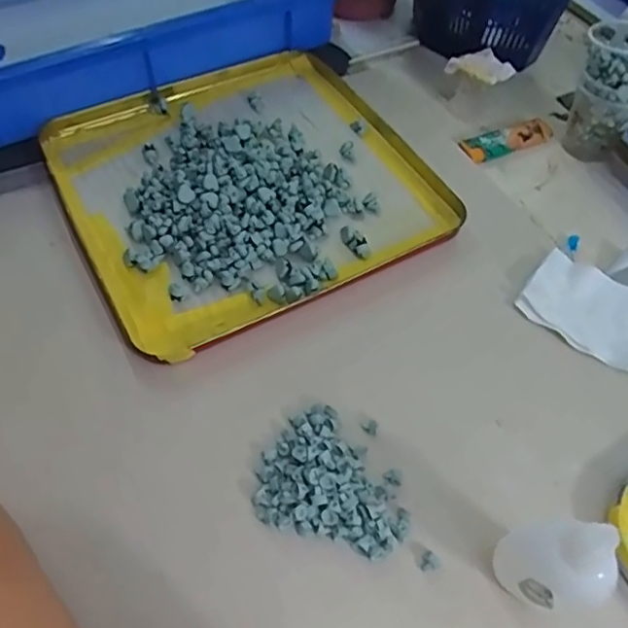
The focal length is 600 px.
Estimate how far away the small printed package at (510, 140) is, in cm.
47.4
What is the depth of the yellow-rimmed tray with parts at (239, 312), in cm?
42.6
